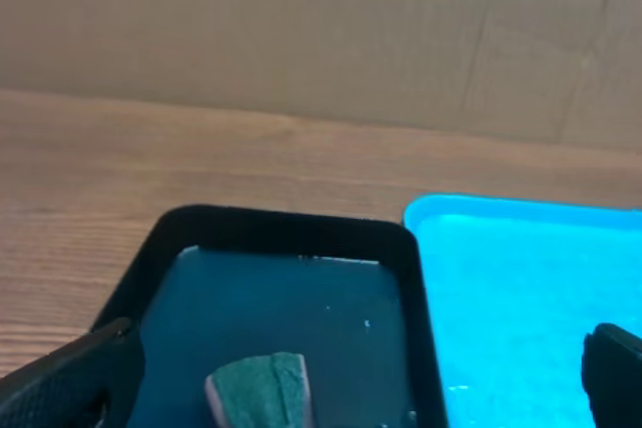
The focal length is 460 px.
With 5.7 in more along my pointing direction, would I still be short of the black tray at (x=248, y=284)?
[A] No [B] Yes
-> [B]
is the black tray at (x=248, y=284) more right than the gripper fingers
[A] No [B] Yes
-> [A]
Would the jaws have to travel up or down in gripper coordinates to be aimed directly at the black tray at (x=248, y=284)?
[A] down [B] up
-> [A]
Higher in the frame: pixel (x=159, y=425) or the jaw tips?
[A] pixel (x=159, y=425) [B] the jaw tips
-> [B]
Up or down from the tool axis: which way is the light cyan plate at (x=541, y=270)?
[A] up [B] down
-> [B]
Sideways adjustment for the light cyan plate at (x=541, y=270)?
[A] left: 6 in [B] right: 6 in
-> [B]
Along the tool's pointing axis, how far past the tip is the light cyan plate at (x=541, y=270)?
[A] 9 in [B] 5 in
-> [A]
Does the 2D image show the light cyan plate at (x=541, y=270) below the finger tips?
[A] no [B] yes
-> [A]
